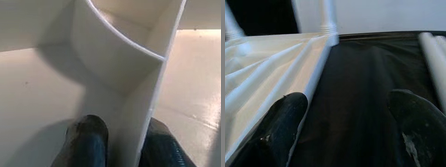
How far away does the thin upright rib seen at (147, 108) sit from the point where this was shot (m)? Roughly is fine. -> roughly 0.08 meters
How far from the thin upright rib seen at (147, 108) is the point at (47, 18) (m)? Roughly is fine. -> roughly 0.05 meters
the depth at the point at (73, 5) (m)? Roughly is fine. -> roughly 0.10 meters
how far away is the point at (207, 1) from the camera in this shot
Measure in m. Roughly is fine. -> roughly 0.11 meters
I'd like the distance from the camera to the point at (47, 18). Measure in m. Roughly is fine. -> roughly 0.10 meters
Which object has the greater depth, the point at (212, 153) or the point at (174, 159)? -> the point at (212, 153)
